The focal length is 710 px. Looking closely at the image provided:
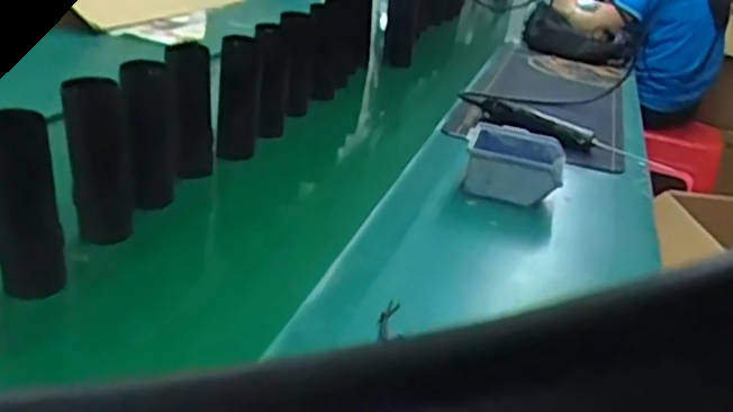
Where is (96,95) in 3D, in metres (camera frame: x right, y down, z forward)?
(-0.282, -0.115, 0.740)

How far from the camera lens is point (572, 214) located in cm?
101.4

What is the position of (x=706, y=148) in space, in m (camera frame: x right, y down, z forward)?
(1.199, -0.204, 2.505)

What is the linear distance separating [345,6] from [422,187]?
724 millimetres

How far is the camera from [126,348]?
2.918 feet

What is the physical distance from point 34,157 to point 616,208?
776 millimetres

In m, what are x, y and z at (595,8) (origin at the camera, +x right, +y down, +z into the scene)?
(0.735, -0.634, 2.281)

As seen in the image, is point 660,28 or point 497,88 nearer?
point 497,88

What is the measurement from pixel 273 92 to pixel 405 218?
38.8 cm

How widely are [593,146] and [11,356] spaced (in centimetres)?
95.2

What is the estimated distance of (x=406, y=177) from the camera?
0.96 meters

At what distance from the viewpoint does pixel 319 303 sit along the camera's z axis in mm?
696

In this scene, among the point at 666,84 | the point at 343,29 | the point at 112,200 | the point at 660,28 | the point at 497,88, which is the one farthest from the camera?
the point at 666,84

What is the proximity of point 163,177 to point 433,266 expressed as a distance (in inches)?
14.36

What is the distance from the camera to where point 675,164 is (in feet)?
8.22

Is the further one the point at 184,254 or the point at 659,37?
the point at 659,37

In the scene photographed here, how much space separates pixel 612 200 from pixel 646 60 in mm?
1572

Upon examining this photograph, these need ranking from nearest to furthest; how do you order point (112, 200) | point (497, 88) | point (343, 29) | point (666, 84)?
point (112, 200)
point (343, 29)
point (497, 88)
point (666, 84)

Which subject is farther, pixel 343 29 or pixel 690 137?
pixel 690 137

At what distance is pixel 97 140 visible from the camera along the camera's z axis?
2.483ft

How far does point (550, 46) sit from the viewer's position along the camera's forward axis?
2026 millimetres

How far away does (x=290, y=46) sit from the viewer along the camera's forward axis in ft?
3.84

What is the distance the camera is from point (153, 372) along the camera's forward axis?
913 millimetres
